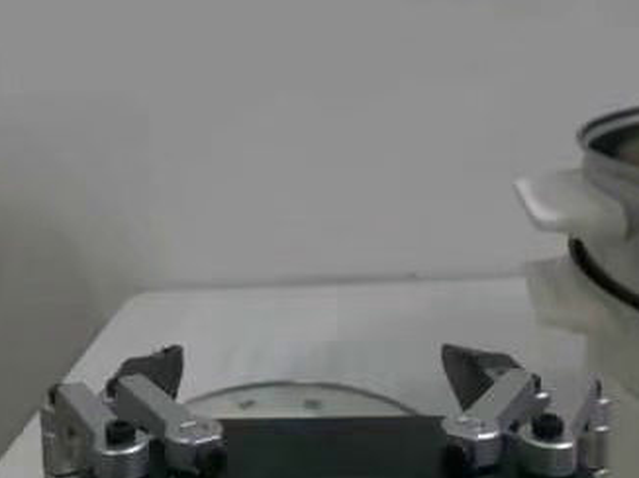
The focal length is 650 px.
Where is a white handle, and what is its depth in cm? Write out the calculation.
Location: (569, 208)
Edge pixels: (524, 204), (620, 204)
Apparent size = 620 - 524 = 96 px
Real size: about 4.9 cm
Distance = focal length * real size / apparent size = 650 * 4.9 / 96 = 33.2 cm
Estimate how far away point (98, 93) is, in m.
0.735
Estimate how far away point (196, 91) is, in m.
0.719
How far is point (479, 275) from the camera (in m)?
0.732
